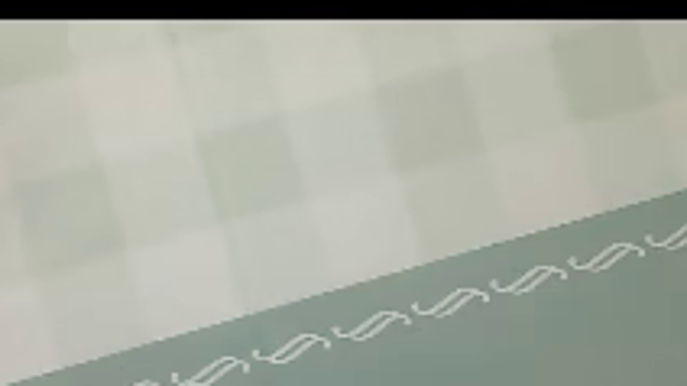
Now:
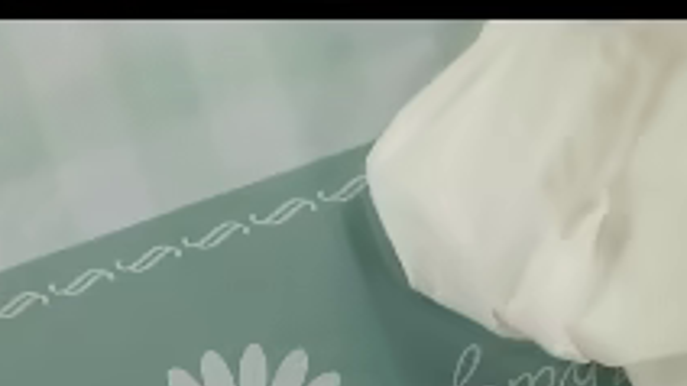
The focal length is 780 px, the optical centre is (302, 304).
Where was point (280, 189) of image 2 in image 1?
[206, 345]
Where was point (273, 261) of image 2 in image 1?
out of view
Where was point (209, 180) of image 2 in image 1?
[123, 329]
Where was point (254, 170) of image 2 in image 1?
[177, 320]
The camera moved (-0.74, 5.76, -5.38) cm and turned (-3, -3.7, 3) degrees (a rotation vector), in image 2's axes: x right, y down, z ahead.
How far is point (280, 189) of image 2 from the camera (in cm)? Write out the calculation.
In image 1: (206, 345)
Lens distortion: small
With the camera's turn undone = (206, 345) rotated by (3, 3.7, -3) degrees = (258, 308)
Disparity in y = 308 - 189 = 119 px
Pixels from centre = 308 - 304 = 4 px
Depth = (focal length · move down - pixels from centre · move ahead) / disparity = (780 · 5.76 - 4 · (-5.38)) / 119 = (4492.8 - (-21.52)) / 119 = 4514.32 / 119 = 37.9 cm
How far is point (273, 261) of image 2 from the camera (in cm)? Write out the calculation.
In image 1: out of view, so can't triangulate
Depth ≈ 37.9 cm
